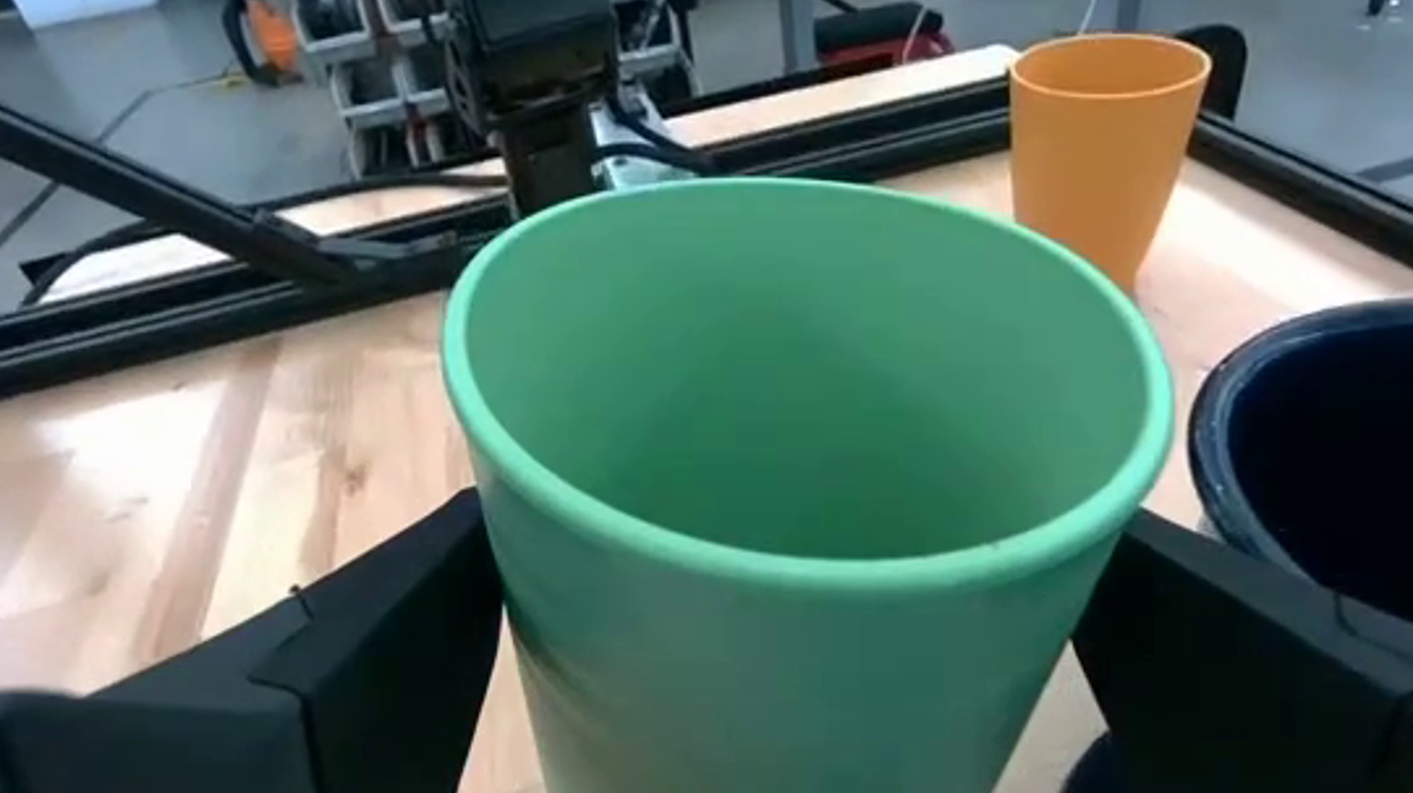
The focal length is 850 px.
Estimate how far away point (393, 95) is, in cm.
195.0
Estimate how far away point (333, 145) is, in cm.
301.0
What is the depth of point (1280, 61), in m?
2.620
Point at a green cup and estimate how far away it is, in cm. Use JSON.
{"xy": [812, 391], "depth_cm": 13.5}
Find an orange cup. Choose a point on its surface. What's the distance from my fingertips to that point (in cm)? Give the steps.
Where the fingertips would meet: at (778, 522), depth ≈ 10.9 cm
Orange cup: at (1116, 108), depth ≈ 33.5 cm
Forward = object depth − fingertip depth = 33.5 − 10.9 = 22.6 cm
Right of the fingertips ≈ 15.7 cm
Down from the fingertips ≈ -12.6 cm
Distance = √(forward² + right² + down²) = √(22.6² + 15.7² + (-12.6)²) = 30.3 cm
